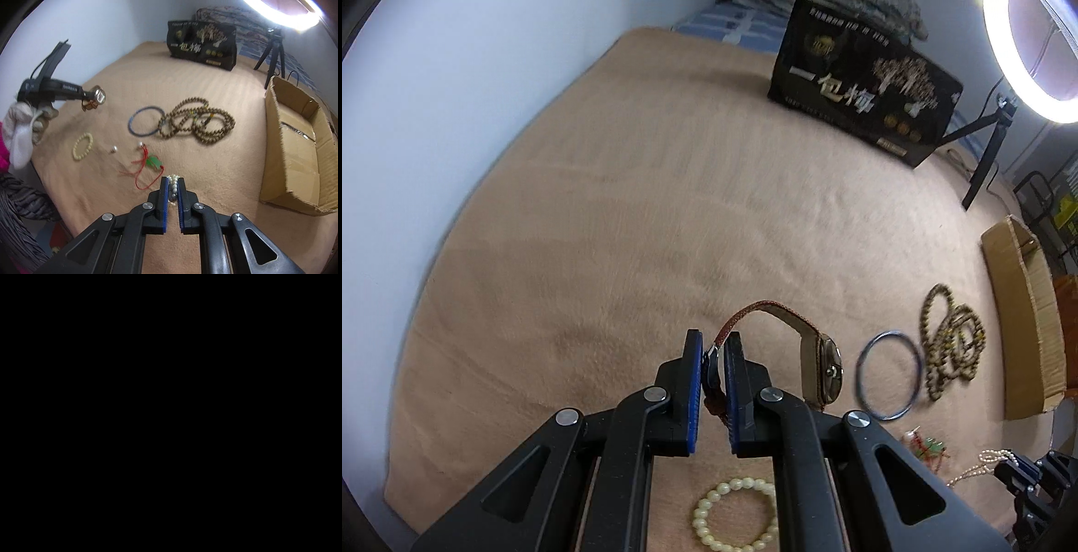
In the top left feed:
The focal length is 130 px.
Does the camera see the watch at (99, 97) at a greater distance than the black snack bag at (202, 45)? No
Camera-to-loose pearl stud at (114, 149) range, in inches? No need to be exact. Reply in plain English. Somewhere near 8 in.
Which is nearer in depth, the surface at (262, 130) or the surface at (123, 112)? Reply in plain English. It looks like the surface at (262, 130) is nearer.
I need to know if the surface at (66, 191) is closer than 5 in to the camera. No
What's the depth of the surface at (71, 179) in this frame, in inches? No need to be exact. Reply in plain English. I'd say 7 in.
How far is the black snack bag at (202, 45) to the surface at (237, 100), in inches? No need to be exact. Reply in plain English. Somewhere around 9 in.
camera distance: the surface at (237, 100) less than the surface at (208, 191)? No
